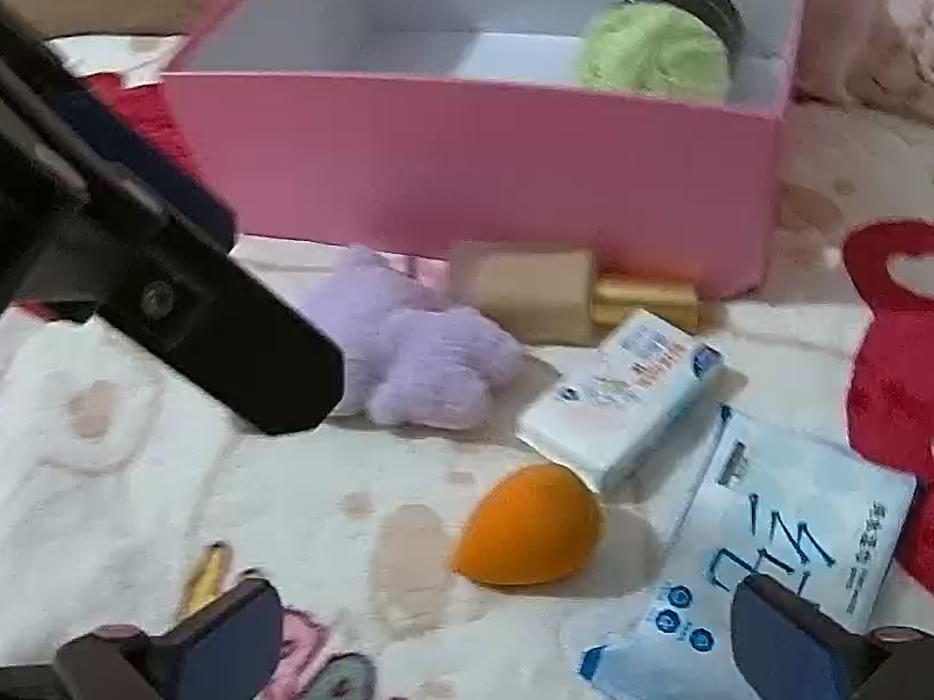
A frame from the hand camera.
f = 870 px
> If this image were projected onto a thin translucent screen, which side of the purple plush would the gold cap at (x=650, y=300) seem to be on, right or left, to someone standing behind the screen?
left
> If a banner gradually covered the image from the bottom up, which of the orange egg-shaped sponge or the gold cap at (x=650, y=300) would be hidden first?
the orange egg-shaped sponge
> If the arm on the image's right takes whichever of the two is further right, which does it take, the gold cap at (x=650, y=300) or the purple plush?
the gold cap
